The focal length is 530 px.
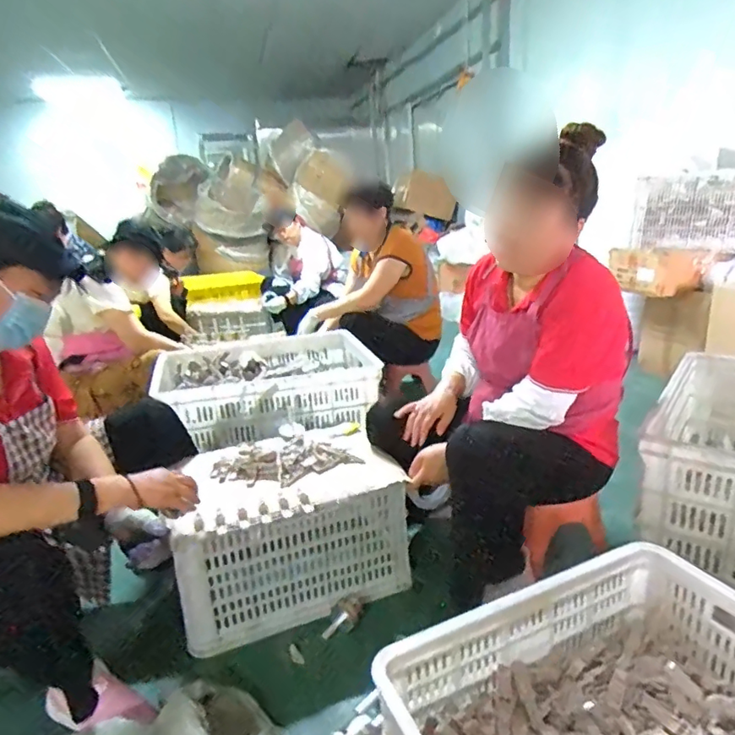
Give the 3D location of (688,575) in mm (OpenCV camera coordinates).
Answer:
(523, 339, 861)

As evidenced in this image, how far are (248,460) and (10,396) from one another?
523 mm

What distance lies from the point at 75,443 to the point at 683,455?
1283mm

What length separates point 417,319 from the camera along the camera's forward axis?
2458mm

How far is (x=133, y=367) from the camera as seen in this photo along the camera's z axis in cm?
210.3

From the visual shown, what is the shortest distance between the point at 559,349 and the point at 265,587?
810mm

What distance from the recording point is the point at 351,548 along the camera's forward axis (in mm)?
1186

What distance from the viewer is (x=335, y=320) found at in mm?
2341

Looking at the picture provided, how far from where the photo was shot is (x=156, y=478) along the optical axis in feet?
3.16

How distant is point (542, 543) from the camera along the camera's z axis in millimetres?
1260

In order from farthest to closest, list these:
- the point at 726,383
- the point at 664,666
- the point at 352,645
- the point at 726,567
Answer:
the point at 726,383
the point at 352,645
the point at 726,567
the point at 664,666

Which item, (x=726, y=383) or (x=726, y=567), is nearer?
(x=726, y=567)

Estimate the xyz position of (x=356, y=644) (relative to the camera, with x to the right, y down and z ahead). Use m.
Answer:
(-0.024, 0.624, 1.195)

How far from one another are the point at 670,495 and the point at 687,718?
1.372ft

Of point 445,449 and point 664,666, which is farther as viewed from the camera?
point 445,449

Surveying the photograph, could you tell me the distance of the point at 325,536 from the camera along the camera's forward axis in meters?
1.16

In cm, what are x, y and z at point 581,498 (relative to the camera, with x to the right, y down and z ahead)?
(50.8, 31.0, 125.6)

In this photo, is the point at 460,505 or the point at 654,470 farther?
the point at 460,505

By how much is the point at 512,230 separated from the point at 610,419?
0.50m

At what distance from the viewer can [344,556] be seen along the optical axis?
117.9 cm

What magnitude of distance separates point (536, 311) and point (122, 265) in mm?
2206

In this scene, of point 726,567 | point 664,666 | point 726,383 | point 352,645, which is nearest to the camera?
point 664,666

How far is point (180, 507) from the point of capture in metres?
1.03
